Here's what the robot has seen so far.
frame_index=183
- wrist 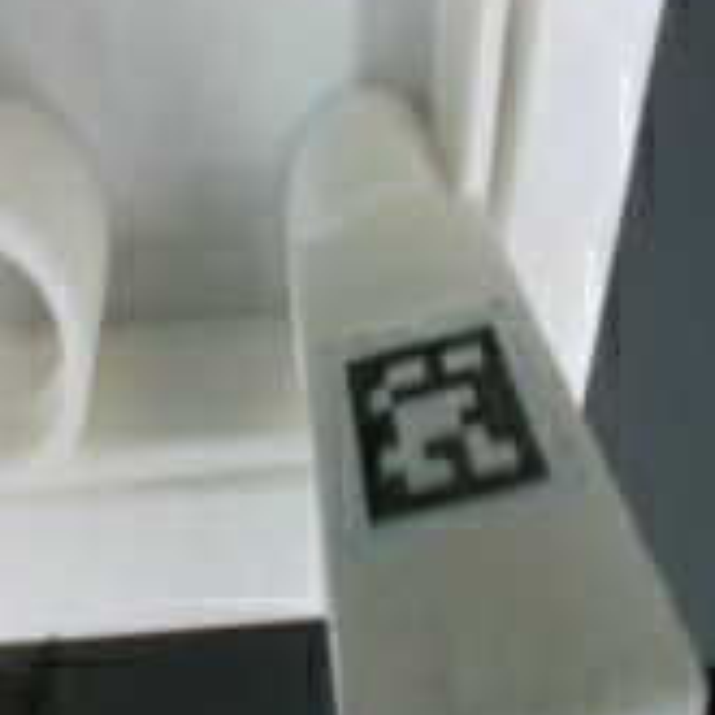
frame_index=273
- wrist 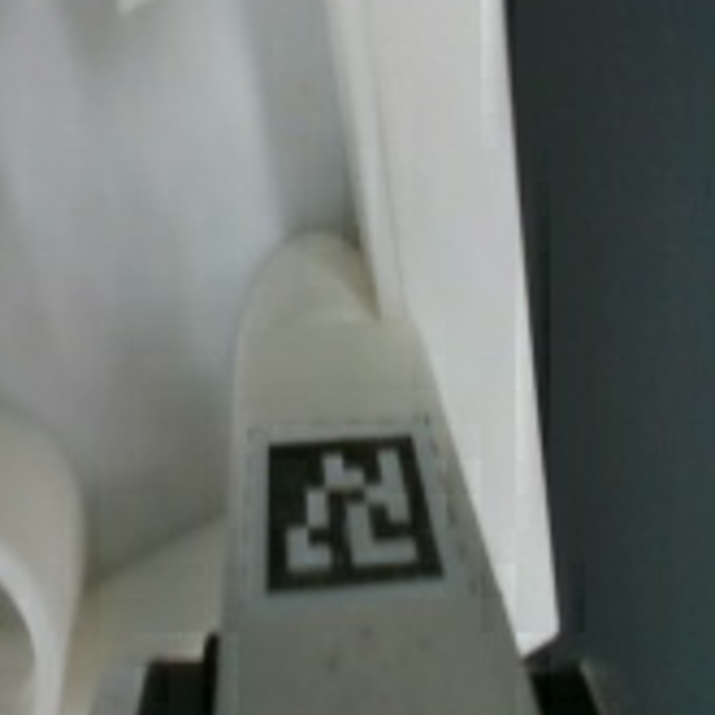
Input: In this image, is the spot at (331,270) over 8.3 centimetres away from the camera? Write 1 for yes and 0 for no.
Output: 1
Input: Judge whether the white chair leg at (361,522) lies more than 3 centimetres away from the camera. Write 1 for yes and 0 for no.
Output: 1
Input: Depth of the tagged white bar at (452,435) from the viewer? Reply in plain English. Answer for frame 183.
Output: It's roughly 8.2 centimetres from the lens.
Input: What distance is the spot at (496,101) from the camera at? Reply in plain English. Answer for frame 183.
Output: Around 11.3 centimetres.
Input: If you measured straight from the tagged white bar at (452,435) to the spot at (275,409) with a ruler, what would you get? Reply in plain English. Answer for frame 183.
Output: My estimate is 5.9 centimetres.
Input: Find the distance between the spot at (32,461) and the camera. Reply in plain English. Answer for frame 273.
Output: Maybe 13.2 centimetres.
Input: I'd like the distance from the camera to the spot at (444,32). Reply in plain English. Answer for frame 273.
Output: It's about 10.8 centimetres away.
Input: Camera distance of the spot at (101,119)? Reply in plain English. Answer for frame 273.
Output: About 12.7 centimetres from the camera.
